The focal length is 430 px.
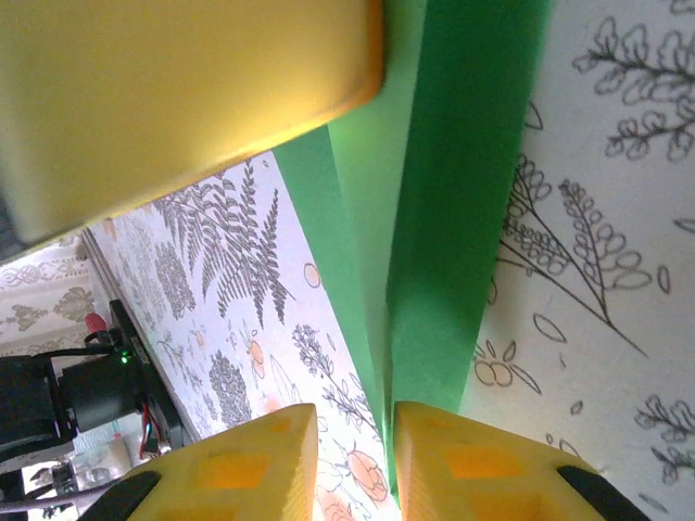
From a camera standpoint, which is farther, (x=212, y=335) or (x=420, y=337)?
(x=212, y=335)

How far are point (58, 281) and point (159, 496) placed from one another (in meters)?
0.716

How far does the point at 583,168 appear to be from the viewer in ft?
0.211

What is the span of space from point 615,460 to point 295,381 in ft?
0.365

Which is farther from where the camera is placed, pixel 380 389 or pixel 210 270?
pixel 210 270

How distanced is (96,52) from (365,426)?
0.117 meters

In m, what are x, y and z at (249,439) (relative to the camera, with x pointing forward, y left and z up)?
(0.073, 0.018, -0.031)

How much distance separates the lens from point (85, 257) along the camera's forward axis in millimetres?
648

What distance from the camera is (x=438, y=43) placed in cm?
7.2

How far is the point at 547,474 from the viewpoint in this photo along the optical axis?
61mm

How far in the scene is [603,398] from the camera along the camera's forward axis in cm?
7.0

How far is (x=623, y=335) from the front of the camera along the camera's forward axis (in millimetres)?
65

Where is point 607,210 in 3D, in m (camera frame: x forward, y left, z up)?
(0.063, -0.038, 0.008)

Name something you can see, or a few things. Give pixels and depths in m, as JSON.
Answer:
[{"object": "folded paper", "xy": [456, 216], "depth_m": 0.082}]

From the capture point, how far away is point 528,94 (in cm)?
6.8

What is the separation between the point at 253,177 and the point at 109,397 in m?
0.332

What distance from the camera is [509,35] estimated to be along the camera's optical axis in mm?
67

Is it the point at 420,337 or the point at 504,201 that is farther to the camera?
the point at 420,337
